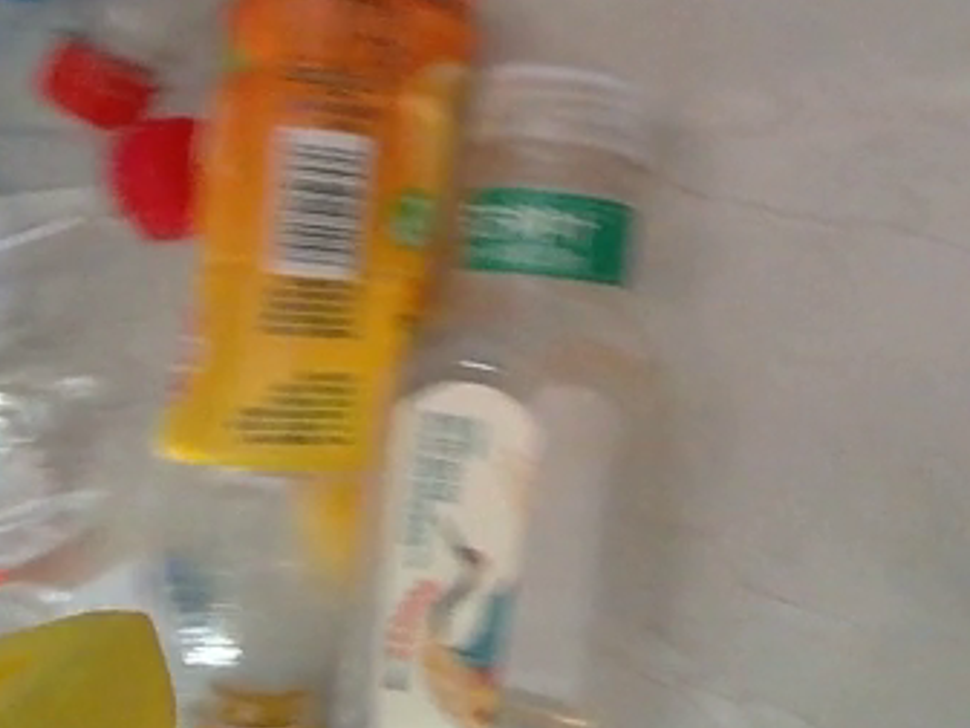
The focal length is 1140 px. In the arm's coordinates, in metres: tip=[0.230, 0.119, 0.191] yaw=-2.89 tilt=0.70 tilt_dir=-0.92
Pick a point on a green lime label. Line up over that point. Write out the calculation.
Green lime label: at (518, 232)
Going straight down, the gripper lands at: (905, 520)
Offset right in the picture ~ -0.074 m
Offset up in the picture ~ 0.063 m
Picture right, in the arm's axes = (cos(yaw), sin(yaw)) = (cos(-2.89), sin(-2.89)) = (-0.969, -0.249)
Picture up, in the arm's axes = (-sin(yaw), cos(yaw)) = (0.249, -0.969)
Move = offset right * picture right + offset up * picture up = -0.074 * (-0.969, -0.249) + 0.063 * (0.249, -0.969) = (0.087, -0.043) m
Target = tip + move = (0.230, 0.119) + (0.087, -0.043) = (0.317, 0.076) m
Length of the move = sqrt(0.087**2 + (-0.043)**2) = 0.097 m
Lined up before the move (within 0.02 m)? 0.097 >= 0.02, so no
